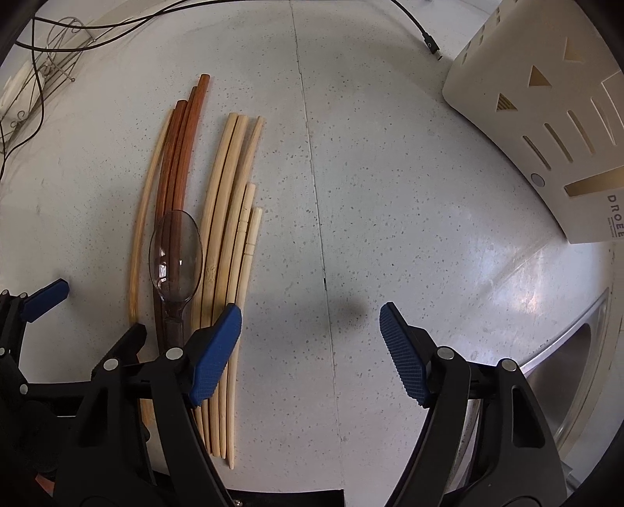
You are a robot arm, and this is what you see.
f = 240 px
Q1. Depth to point (409, 318), please. Answer in mm. No need to be exact.
A1. The camera is separated from point (409, 318) by 137 millimetres.

Q2. Depth to point (138, 236), please. Answer in mm. No need to be exact.
A2. The camera is separated from point (138, 236) by 127 millimetres.

Q3. Depth to point (269, 201), please. Answer in mm. No need to be exact.
A3. The camera is separated from point (269, 201) by 135 millimetres.

